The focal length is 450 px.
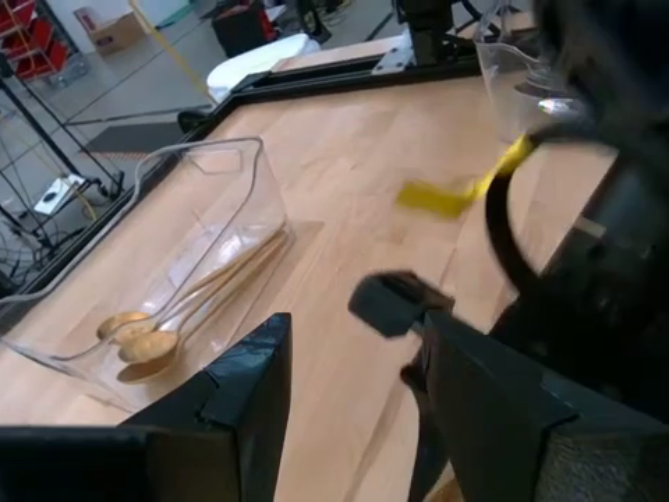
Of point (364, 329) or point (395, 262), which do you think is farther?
point (395, 262)

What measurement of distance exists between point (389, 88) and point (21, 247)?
282.6 centimetres

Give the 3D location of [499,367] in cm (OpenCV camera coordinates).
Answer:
(2.7, 1.9, 7.5)

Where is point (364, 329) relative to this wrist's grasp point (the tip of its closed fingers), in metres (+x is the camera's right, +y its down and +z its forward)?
(0.019, 0.041, 0.245)

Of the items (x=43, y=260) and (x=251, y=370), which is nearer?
(x=251, y=370)

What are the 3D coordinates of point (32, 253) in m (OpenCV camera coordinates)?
(-1.788, 0.012, 2.559)

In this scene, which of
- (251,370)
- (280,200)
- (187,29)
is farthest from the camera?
(187,29)

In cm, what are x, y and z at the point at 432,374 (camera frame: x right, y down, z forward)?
(2.1, 2.6, 9.6)

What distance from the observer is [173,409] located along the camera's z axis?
59 millimetres

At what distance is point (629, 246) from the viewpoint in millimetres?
154

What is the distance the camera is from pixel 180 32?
5.116m

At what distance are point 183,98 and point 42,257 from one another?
6.101ft

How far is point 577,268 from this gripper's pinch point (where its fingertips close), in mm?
101

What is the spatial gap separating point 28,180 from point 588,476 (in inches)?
148.75

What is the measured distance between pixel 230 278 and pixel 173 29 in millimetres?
5716

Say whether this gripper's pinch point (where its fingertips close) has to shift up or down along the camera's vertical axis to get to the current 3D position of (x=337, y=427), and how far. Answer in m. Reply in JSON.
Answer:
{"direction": "down", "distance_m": 0.097}

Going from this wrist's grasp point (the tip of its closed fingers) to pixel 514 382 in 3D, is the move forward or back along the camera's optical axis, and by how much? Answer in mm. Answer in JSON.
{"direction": "back", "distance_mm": 40}

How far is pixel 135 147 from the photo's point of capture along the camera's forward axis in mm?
3271

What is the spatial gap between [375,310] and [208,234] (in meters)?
0.373

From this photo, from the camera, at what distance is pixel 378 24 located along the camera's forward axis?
3.544 m

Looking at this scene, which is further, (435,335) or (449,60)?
(449,60)

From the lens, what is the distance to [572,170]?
0.410 m

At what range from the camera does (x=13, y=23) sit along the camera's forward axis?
4.778 m

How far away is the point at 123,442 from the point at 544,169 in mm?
450

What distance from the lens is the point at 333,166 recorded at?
0.553m

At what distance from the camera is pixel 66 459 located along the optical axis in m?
0.034

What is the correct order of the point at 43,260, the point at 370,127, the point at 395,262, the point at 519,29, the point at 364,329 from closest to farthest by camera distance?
the point at 364,329, the point at 395,262, the point at 519,29, the point at 370,127, the point at 43,260
